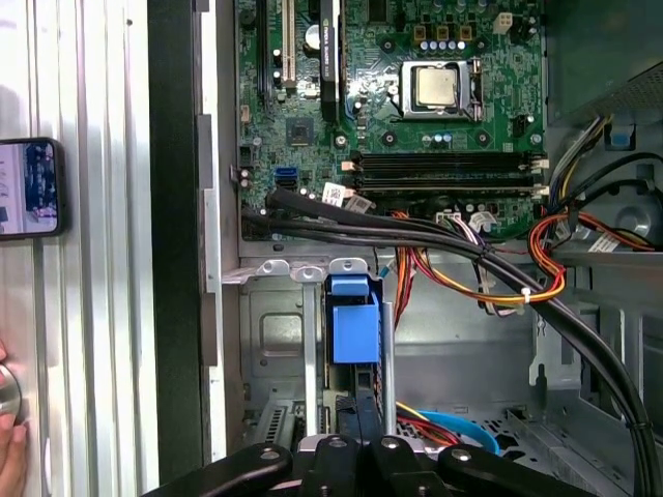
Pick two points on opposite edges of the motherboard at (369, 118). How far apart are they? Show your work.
Actual size: about 24.2 cm
Edge pixels: (239, 118), (543, 118)
Size in pixels = 543 - 239 = 304 px
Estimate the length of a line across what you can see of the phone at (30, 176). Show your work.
Actual size: about 7.8 cm
Edge pixels: (29, 139), (32, 236)
Size in pixels = sqrt((32 - 29)^2 + (236 - 139)^2) = 97 px
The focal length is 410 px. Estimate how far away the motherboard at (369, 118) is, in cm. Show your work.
Depth = focal length * actual size / size in pixels = 410 * 24.2 / 304 = 32.6 cm
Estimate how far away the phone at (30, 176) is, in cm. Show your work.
Depth = focal length * actual size / size in pixels = 410 * 7.8 / 97 = 33.0 cm
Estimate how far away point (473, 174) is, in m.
0.324
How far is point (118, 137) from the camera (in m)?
0.337
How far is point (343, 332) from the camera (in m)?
0.185
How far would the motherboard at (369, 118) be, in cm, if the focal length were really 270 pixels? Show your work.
Depth = focal length * actual size / size in pixels = 270 * 24.2 / 304 = 21.5 cm
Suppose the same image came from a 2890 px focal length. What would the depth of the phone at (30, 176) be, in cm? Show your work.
Depth = focal length * actual size / size in pixels = 2890 * 7.8 / 97 = 232.4 cm
